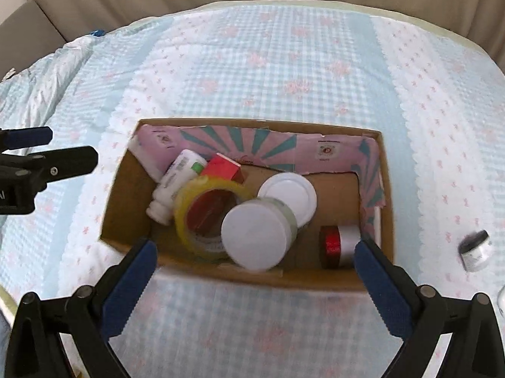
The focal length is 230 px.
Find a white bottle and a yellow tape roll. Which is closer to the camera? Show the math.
White bottle: pixel (171, 182), depth: about 29.3 cm
Yellow tape roll: pixel (196, 212), depth: about 25.1 cm
Compare the depths: 25.1 < 29.3
Closer: yellow tape roll
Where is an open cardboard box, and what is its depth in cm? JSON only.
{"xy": [128, 182], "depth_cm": 27.1}
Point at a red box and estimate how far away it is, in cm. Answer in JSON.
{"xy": [223, 167], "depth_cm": 30.2}
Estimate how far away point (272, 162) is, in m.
0.310
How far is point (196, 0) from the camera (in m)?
0.638
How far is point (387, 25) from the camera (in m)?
0.447
